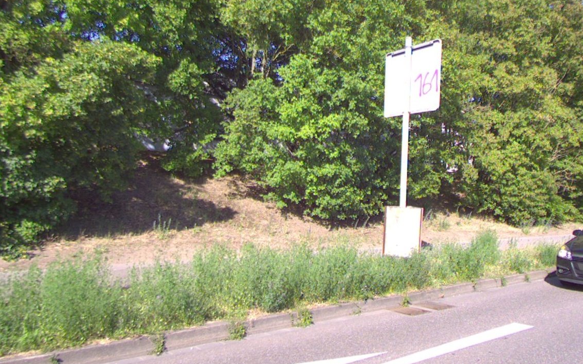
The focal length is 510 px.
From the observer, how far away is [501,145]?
20511 millimetres

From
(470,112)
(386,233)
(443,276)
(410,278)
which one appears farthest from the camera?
(470,112)

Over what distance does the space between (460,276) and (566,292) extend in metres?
1.76

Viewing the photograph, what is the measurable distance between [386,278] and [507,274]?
11.0ft

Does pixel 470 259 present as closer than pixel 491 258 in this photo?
Yes

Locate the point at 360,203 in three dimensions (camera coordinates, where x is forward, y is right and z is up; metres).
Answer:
(14.38, 2.00, -0.60)

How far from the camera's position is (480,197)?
1987cm

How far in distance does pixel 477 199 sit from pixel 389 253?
12993 millimetres

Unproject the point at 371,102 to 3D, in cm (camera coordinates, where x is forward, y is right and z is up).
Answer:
(1279, 204, 189)

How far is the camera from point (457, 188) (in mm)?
20028

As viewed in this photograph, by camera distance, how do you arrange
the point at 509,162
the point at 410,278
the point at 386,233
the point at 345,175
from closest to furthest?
1. the point at 410,278
2. the point at 386,233
3. the point at 345,175
4. the point at 509,162

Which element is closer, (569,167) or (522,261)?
(522,261)

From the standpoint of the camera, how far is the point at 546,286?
30.7ft

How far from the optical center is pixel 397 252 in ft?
27.7

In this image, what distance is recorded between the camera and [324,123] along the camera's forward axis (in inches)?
525

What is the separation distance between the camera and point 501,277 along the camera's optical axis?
9.52 meters

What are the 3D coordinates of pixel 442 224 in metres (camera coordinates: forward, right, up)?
(17.42, 5.25, -1.38)

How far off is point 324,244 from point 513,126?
10.7 m

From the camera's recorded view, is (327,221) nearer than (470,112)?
Yes

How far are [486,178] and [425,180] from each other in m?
6.10

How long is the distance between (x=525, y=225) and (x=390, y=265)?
49.7 feet

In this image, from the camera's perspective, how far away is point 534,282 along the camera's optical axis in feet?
32.6

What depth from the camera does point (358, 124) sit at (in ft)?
41.0
